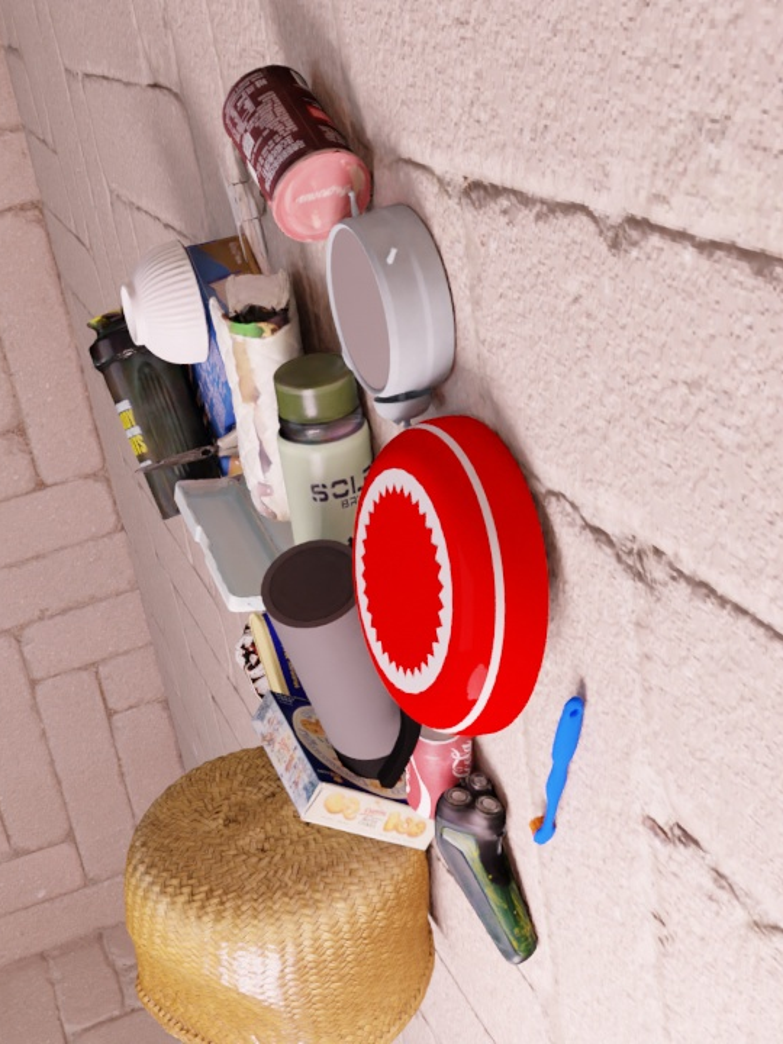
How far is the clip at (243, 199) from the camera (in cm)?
120.0
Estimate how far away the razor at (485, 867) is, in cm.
102.7
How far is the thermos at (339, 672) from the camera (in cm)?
108.3
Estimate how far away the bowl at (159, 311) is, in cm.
126.0
